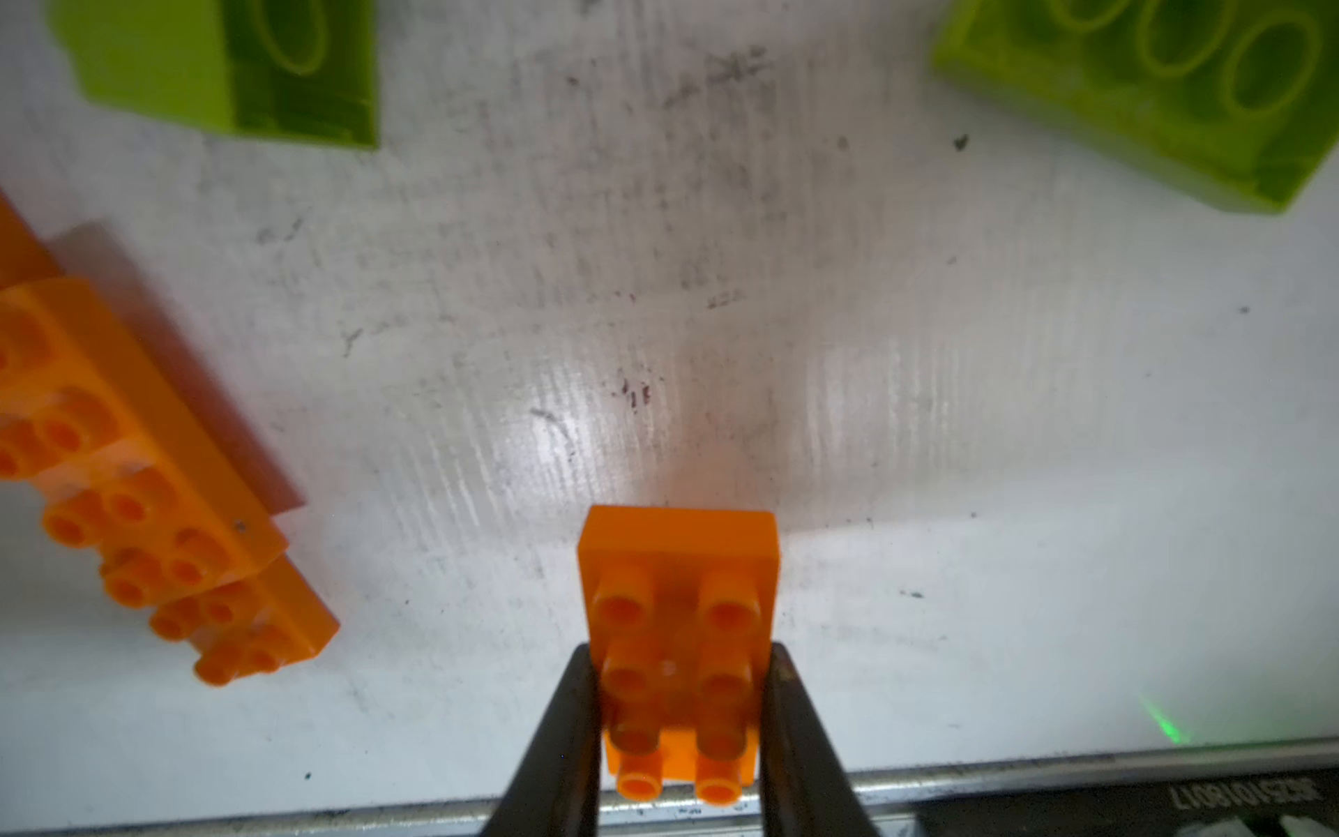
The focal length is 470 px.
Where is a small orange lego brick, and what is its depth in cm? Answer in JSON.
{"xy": [678, 581], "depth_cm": 8.1}
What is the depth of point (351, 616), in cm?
13.6
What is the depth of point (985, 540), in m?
0.127
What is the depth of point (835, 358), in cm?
10.9
